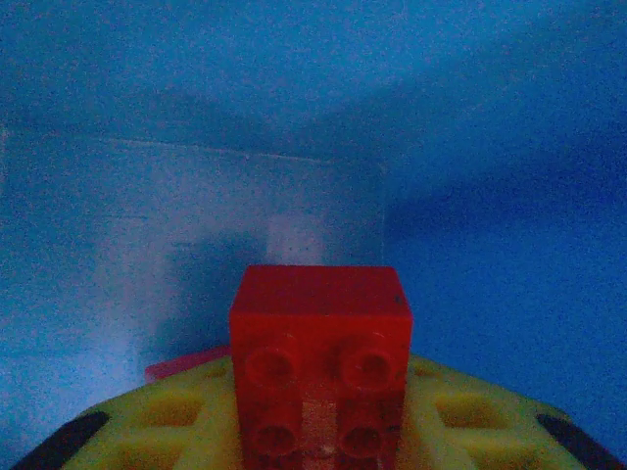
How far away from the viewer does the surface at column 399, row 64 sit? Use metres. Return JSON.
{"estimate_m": 0.082}
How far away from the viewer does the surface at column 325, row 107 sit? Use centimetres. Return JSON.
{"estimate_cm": 10.2}
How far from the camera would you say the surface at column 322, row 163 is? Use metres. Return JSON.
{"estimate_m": 0.136}
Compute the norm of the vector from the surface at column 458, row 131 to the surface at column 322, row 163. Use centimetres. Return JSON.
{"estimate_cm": 5.0}
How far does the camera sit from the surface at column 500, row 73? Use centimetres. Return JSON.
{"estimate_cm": 8.3}
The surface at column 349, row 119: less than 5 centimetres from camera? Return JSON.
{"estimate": false}
